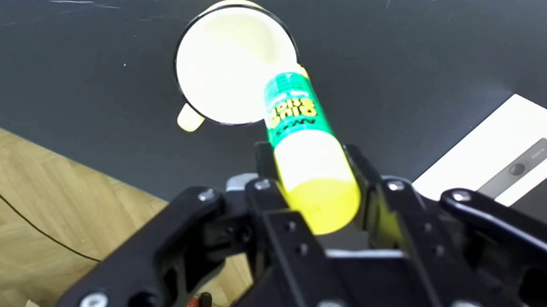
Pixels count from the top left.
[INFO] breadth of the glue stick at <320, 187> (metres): 0.027
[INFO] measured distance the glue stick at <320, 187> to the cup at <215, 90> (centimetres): 17.9
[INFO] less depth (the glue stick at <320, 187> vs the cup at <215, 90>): glue stick
